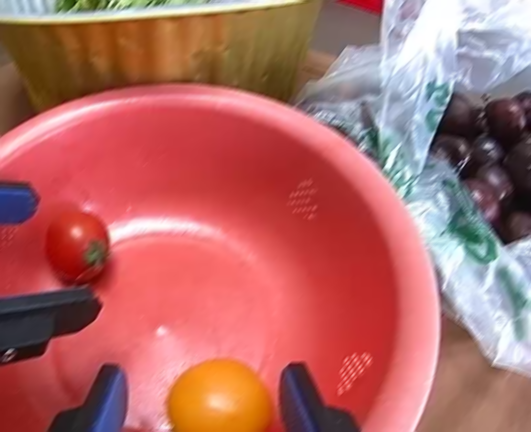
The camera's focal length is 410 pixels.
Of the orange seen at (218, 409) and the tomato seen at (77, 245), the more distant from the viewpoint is the tomato.
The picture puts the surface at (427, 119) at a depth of 0.170 m.
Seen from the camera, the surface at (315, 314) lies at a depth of 0.166 m.
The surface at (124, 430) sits 0.134 m from the camera.
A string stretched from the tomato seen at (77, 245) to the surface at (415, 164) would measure 0.144 m.
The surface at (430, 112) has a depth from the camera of 0.172 m.
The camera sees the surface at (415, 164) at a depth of 0.166 m.
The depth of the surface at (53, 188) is 0.171 m.
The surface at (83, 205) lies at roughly 0.183 m from the camera.
